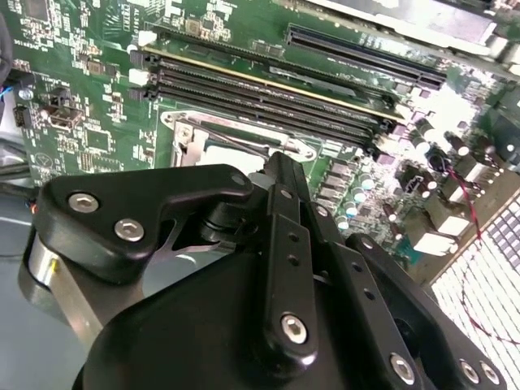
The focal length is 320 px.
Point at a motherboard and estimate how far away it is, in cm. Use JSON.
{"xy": [374, 93], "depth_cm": 18.5}
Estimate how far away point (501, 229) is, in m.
0.19
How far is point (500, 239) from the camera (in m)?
0.19
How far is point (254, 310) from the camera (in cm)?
7.1
